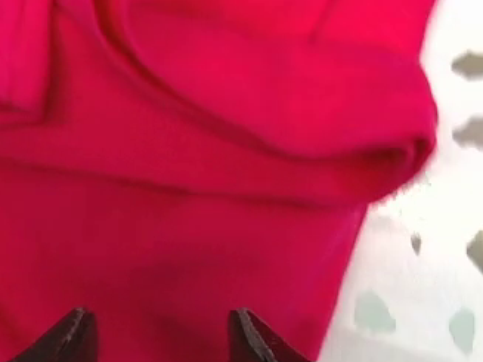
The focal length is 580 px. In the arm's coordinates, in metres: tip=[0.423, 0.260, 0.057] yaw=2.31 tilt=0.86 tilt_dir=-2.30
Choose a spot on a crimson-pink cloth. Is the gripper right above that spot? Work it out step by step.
Crimson-pink cloth: pixel (132, 105)
Going straight down, the gripper lands at: (171, 309)
Gap right in the picture ≈ -0.011 m
Gap up in the picture ≈ 0.060 m
Picture right, in the arm's axes = (cos(yaw), sin(yaw)) = (cos(2.31), sin(2.31)) = (-0.674, 0.739)
Picture up, in the arm's axes = (-sin(yaw), cos(yaw)) = (-0.739, -0.674)
Move = gap right × picture right + gap up × picture up = -0.011 × (-0.674, 0.739) + 0.060 × (-0.739, -0.674) = (-0.037, -0.049) m
Goal = tip + move = (0.423, 0.260) + (-0.037, -0.049) = (0.386, 0.211) m
Distance to move = √((-0.037)² + (-0.049)²) = 0.061 m
Lined up (within 0.02 m)? 0.061 ≥ 0.02, so no
